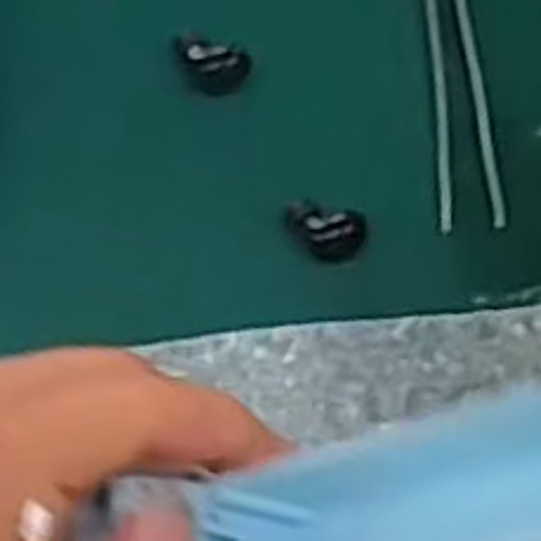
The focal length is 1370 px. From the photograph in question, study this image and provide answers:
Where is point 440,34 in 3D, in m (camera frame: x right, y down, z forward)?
(0.045, -0.063, 0.362)

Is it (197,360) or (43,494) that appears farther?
(197,360)

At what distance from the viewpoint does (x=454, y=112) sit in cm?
36.0

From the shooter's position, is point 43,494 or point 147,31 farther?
point 147,31

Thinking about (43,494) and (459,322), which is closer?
(43,494)

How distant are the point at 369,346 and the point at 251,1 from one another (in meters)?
0.098

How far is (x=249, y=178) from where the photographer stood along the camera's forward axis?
1.176ft

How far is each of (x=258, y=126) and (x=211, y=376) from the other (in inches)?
2.70

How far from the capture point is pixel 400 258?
35.7 cm

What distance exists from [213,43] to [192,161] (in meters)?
0.032

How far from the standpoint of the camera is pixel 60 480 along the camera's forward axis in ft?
0.778

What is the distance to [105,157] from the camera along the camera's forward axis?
0.357 metres

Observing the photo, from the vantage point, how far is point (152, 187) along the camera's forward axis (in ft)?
1.173

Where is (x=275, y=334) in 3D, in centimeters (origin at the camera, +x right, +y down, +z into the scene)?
(0.1, 1.6, 34.1)

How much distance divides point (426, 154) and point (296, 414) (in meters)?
0.077

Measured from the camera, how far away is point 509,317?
0.355m

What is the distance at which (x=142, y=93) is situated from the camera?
0.359m

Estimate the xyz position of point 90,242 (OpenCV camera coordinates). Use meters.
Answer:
(-0.047, -0.007, 0.356)

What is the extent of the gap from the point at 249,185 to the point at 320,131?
24 mm

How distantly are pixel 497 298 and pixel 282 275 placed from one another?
0.182 feet

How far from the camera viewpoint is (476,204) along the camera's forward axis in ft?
1.173
